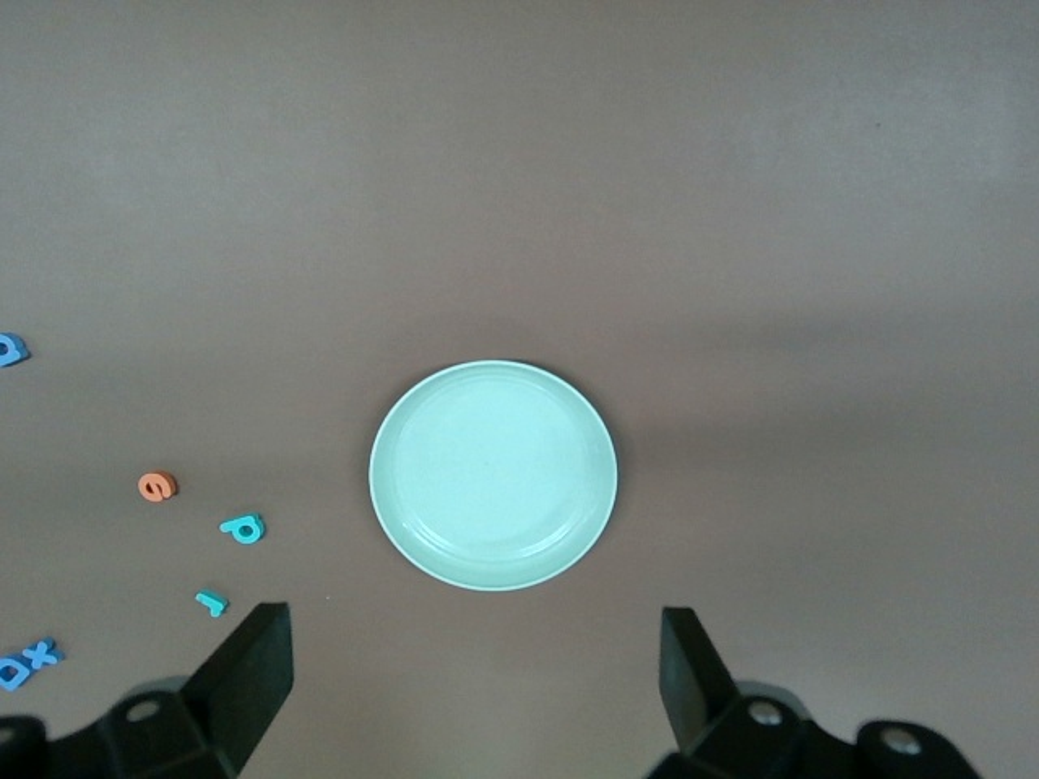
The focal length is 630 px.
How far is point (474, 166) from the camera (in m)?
0.465
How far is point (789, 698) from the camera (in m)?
0.591
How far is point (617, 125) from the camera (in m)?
0.460
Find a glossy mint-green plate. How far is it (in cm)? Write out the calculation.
Position in the image: (492, 474)
Edges: (370, 475), (616, 475)
Size in pixels = 616 - 370 = 246 px
Actual size ≈ 19.7 cm
Distance = focal length · actual size / size in pixels = 630 · 19.7 / 246 = 50.5 cm
